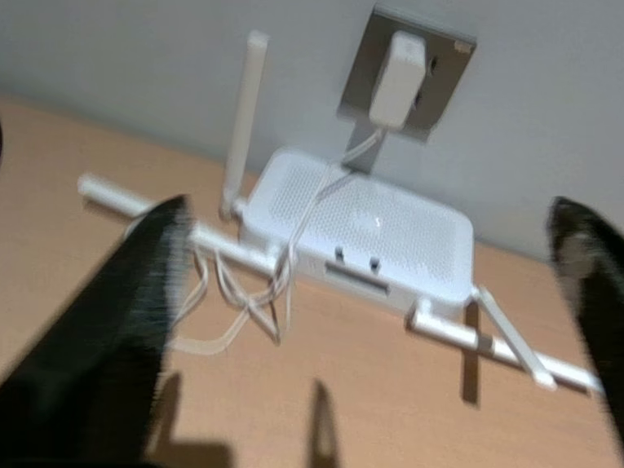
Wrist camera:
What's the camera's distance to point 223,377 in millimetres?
392 mm
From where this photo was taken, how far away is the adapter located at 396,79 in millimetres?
432 mm
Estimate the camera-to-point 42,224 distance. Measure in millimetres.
454 mm
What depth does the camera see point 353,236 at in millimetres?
467 mm
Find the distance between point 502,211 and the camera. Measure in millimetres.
531 mm
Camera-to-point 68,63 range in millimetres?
538 mm
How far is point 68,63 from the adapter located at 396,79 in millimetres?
335 mm
